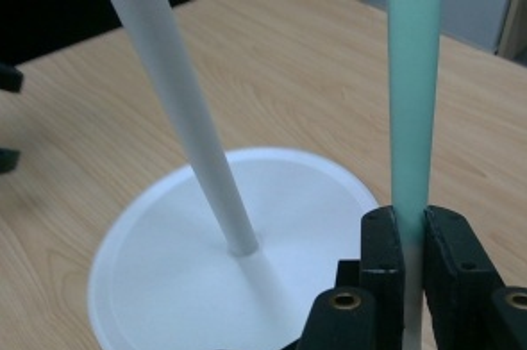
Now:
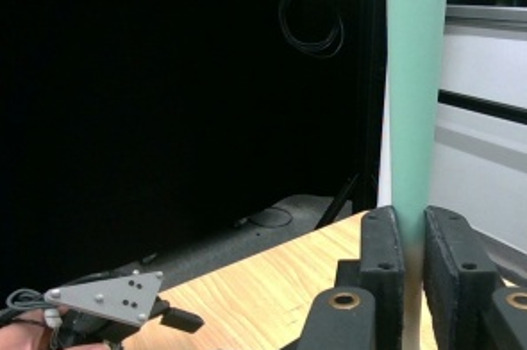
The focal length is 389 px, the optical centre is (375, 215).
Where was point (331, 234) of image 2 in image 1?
[224, 1]
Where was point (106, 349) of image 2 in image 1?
out of view
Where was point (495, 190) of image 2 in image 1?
out of view
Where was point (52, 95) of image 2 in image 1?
out of view
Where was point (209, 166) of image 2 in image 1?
out of view
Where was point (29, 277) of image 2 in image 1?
out of view
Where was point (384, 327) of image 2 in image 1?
on the gripper
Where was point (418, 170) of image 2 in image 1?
moved
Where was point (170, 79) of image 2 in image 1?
out of view
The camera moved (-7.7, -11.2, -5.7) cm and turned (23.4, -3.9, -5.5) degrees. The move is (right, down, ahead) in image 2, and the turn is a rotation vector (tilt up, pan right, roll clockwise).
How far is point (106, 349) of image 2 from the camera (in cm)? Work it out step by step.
Match in image 1: out of view, so can't triangulate
Depth by eye ≈ 31.1 cm
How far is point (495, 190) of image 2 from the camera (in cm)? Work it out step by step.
Match in image 1: out of view, so can't triangulate
Depth by eye ≈ 167.3 cm
